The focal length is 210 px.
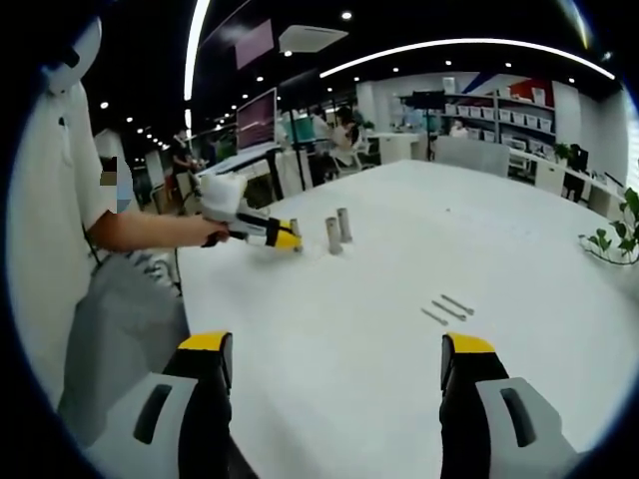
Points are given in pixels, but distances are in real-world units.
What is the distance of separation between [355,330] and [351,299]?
52 mm

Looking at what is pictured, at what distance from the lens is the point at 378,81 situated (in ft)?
15.253

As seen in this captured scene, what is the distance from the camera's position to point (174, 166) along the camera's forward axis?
2.629 metres

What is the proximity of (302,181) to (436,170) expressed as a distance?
1.537m

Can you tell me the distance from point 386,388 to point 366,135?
13.492 ft

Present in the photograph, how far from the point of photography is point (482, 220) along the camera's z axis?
408 millimetres

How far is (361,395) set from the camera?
16.1 cm

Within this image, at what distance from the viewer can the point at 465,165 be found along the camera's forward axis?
34.77 inches

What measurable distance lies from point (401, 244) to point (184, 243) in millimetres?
384

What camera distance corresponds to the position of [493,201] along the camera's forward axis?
495 mm

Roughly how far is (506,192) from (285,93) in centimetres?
202.2

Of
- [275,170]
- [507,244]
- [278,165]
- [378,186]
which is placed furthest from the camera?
[278,165]

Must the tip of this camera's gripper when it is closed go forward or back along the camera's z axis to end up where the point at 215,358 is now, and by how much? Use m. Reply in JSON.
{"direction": "back", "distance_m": 0.052}

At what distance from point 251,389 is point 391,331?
0.171 metres

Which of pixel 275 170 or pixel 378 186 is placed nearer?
pixel 378 186

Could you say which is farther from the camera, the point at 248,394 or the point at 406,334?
the point at 406,334

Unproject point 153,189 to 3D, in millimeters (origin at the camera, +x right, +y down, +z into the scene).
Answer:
(-4260, -1310, 3633)

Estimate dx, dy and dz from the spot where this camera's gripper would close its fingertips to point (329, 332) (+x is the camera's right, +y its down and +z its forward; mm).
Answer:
(-4, 44, 109)

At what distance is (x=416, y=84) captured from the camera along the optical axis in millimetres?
4054

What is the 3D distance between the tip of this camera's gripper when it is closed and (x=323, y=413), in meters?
0.099

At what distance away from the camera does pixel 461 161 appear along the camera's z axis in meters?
0.895

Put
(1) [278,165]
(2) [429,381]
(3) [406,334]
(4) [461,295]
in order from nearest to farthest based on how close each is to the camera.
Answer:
(2) [429,381] < (3) [406,334] < (4) [461,295] < (1) [278,165]

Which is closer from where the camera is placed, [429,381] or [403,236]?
[429,381]

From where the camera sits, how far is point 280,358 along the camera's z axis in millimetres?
208

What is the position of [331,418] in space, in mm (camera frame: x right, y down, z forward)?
(2, 159, 143)

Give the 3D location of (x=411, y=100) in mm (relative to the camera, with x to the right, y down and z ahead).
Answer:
(1491, -2620, 3008)

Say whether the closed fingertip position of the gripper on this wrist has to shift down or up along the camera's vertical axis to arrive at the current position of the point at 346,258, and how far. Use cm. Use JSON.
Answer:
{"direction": "up", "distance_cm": 3.5}
